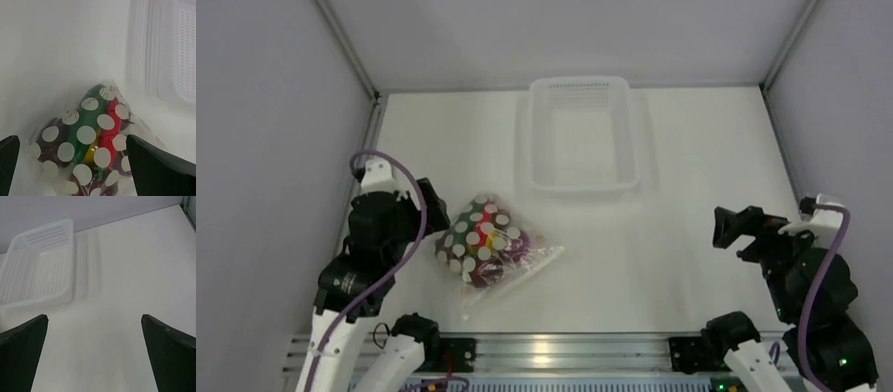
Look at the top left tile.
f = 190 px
Input: Which direction and how far sideways to align the fingertips with the bag at (x=83, y=159)?
Output: right: 1.6 cm
Input: With respect to the gripper, is the red chili at (x=116, y=126) located on the left or on the right?
Output: right
Input: How far ahead, along the approach direction, is the green cucumber at (x=88, y=120) from the gripper fingers?
Output: 10.3 cm
Input: How far left/right must the TCP travel to sit in line with the green cucumber at (x=88, y=120)?
Output: right: 2.6 cm
Input: How far is it, along the gripper's heading, from the fingertips to the red chili at (x=116, y=126)?
Output: 10.1 cm
Input: how much further does the gripper need to advance to be level with the bag at (x=83, y=159)
Output: 4.7 cm
